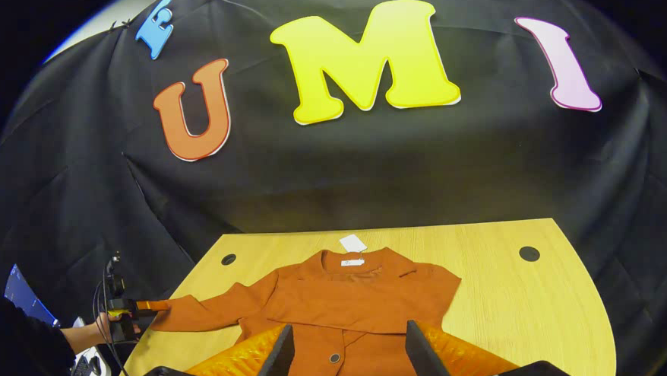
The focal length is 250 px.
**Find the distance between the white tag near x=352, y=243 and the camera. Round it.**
64 centimeters

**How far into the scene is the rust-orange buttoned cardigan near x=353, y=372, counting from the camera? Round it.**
28 centimeters

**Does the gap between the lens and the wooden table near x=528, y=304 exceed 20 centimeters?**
yep

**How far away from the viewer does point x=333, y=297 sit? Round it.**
46 centimeters

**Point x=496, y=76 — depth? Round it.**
40 centimeters

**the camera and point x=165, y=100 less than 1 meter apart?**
yep

